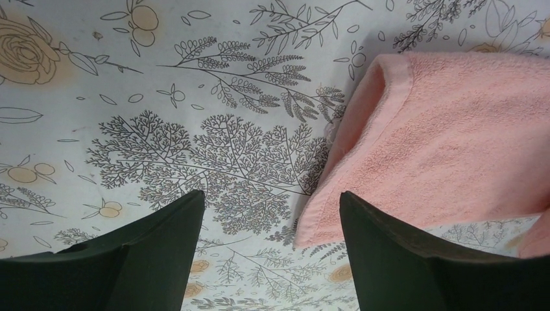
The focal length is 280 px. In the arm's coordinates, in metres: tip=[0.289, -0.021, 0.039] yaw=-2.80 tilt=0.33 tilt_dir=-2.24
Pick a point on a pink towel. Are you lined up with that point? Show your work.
Pink towel: pixel (440, 155)
Spot straight below the gripper: (256, 154)
Error right in the image ≈ 0.144 m
Error up in the image ≈ -0.027 m
Image right, in the arm's axes = (cos(yaw), sin(yaw)) = (cos(-2.80), sin(-2.80)) = (-0.942, -0.335)
Image up, in the arm's axes = (-sin(yaw), cos(yaw)) = (0.335, -0.942)
Move = error right × image right + error up × image up = 0.144 × (-0.942, -0.335) + (-0.027) × (0.335, -0.942) = (-0.145, -0.023) m
New position = tip + move = (0.289, -0.021) + (-0.145, -0.023) = (0.144, -0.044) m
Length of the move = √((-0.145)² + (-0.023)²) = 0.147 m
Lined up (within 0.02 m)? 0.147 ≥ 0.02, so no
